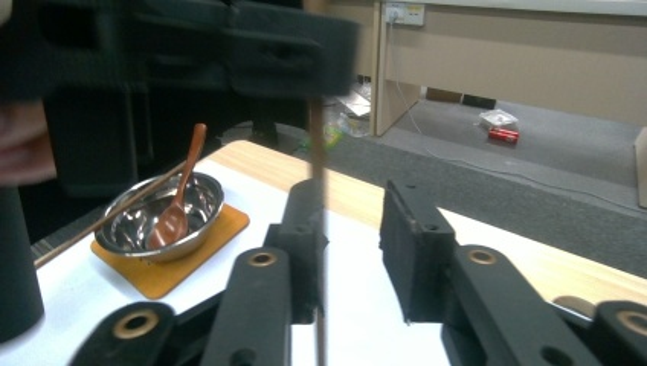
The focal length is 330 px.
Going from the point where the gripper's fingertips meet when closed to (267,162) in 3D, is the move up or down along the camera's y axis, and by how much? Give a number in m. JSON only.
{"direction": "up", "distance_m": 0.042}

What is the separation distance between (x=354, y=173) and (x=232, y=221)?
121.5 centimetres

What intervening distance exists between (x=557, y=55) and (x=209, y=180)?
135.7cm

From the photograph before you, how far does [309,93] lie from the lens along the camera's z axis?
0.104 m

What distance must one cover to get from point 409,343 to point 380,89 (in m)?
1.550

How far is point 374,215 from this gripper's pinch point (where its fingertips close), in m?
0.333

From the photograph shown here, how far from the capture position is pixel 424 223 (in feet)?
0.247

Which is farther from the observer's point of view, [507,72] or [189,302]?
[507,72]

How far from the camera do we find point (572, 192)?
140.6 centimetres

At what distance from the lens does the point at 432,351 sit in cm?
27.6

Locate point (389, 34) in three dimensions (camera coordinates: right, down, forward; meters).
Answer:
(0.302, -0.681, 1.506)

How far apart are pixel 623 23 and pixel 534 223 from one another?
0.717 meters

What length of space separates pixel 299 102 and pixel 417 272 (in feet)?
4.932

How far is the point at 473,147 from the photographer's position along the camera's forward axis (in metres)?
1.730

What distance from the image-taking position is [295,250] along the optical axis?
0.076 meters

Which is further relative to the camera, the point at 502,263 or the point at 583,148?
the point at 583,148

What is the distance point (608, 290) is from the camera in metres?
0.332

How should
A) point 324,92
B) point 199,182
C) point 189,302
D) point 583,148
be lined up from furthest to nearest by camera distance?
point 583,148 → point 199,182 → point 189,302 → point 324,92

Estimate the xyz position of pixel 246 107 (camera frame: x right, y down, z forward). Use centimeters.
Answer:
(-38.3, -37.8, 164.9)

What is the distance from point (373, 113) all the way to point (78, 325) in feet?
5.360

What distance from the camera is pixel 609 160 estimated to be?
157.3 centimetres

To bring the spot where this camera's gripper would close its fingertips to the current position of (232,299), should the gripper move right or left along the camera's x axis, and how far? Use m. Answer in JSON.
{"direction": "left", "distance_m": 0.024}

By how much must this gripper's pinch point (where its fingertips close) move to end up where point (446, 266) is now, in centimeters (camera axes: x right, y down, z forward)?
(1.9, 1.2, -3.8)

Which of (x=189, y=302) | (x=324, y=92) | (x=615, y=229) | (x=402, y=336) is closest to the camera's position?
(x=324, y=92)

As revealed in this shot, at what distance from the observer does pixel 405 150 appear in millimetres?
1734

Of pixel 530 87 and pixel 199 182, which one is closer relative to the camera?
pixel 199 182

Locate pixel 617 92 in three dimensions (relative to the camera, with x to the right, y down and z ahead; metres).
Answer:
(1.043, -0.325, 1.170)
